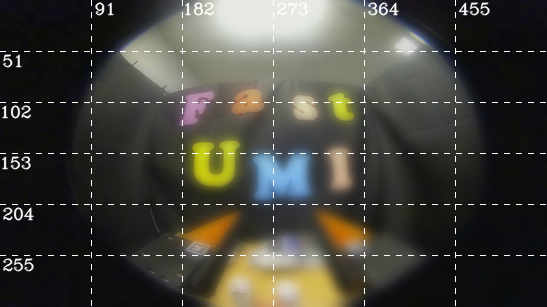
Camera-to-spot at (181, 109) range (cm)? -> 88.5 cm
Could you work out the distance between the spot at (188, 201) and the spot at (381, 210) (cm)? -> 133.3 cm
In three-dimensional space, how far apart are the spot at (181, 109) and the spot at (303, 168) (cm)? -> 109.1 cm
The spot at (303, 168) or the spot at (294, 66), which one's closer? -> the spot at (303, 168)
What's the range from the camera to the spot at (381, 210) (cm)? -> 69.7 cm
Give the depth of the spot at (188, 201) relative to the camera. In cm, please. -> 78.3 cm
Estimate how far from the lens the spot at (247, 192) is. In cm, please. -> 80.9 cm
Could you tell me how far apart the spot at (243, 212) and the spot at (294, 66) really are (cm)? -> 227.8 cm
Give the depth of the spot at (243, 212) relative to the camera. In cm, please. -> 79.0 cm
